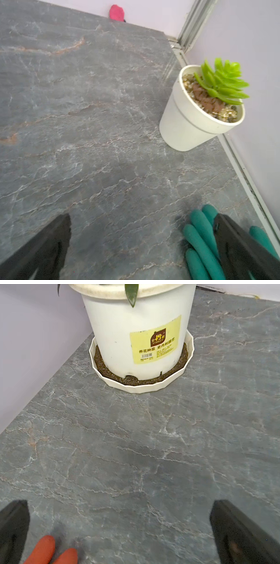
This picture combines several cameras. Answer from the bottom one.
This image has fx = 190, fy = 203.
In the wrist-mounted camera's picture, how far above or below the tool's aim does the potted plant seen at column 139, row 343 appear?
4.0cm up
Along the approach direction, how far must the gripper still advance to reach the potted plant seen at column 139, row 343?
About 17.2cm
The potted plant seen at column 139, row 343 — left of the gripper or not?
No
